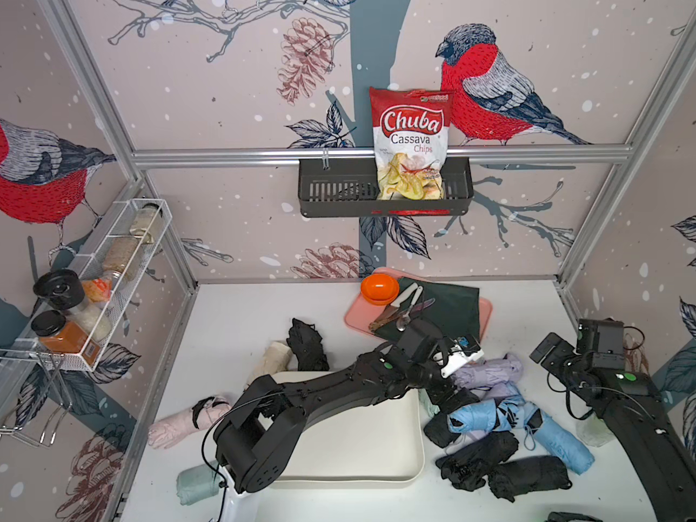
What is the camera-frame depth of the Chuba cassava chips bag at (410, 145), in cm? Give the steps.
Real span ≈ 23.2 cm
Edges: (410, 89), (410, 201)
Apparent span = 201 − 89 = 112 px
Focal length ≈ 390 px
Depth = focal length × real span / apparent span = 390 × 23.2 / 112 = 80.8 cm
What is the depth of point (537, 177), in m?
1.045
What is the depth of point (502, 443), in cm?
83.8
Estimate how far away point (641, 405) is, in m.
0.528
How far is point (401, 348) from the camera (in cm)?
69.8
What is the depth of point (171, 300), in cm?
117.9
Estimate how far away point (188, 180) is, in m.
1.009
